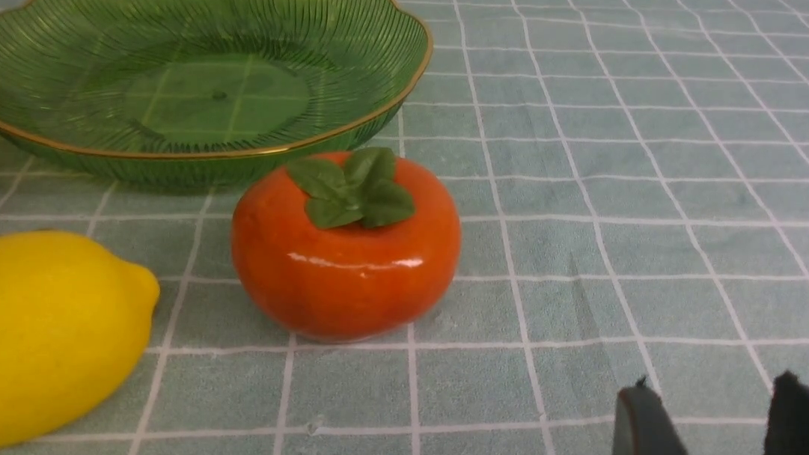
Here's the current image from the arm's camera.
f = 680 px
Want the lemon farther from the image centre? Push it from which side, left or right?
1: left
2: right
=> 2: right
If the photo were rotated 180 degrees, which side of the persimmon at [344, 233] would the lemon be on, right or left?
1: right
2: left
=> 1: right
